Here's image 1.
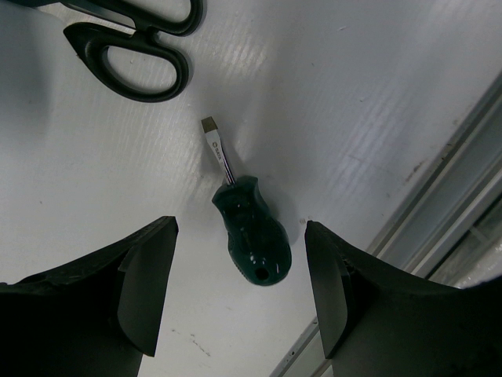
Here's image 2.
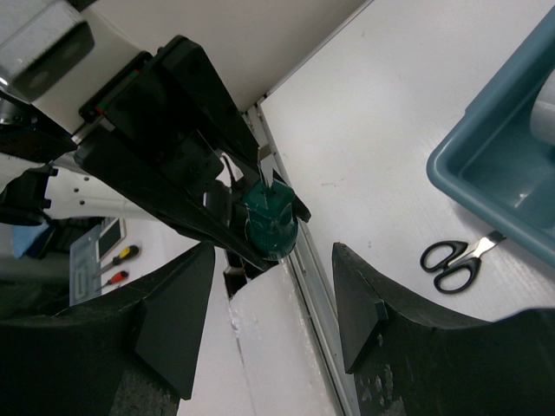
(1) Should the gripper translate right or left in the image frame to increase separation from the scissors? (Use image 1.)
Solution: right
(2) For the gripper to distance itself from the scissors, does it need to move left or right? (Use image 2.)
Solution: left
